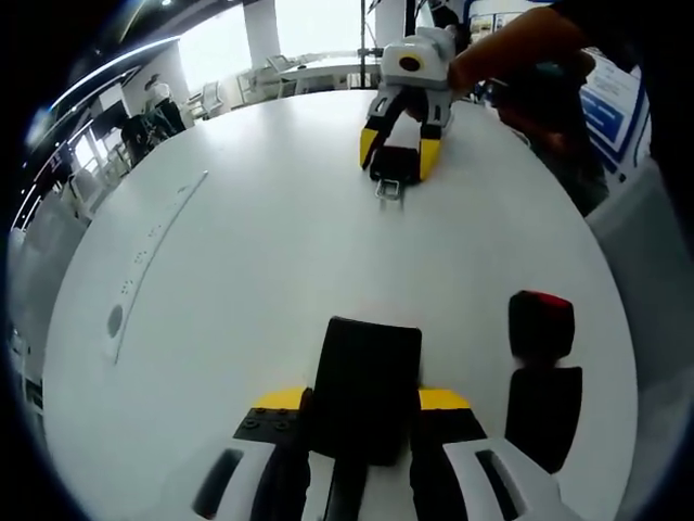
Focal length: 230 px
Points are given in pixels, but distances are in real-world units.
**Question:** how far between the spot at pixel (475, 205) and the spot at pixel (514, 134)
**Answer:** 35.6 cm

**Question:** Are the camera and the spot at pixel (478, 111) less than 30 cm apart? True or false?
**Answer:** False

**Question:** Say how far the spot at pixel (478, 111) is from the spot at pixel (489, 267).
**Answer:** 51.8 cm

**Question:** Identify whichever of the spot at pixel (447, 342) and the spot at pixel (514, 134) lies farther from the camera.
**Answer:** The spot at pixel (514, 134)

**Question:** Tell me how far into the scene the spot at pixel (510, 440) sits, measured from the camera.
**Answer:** 8.8 cm

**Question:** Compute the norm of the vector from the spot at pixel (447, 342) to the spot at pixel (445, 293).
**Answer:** 3.5 cm

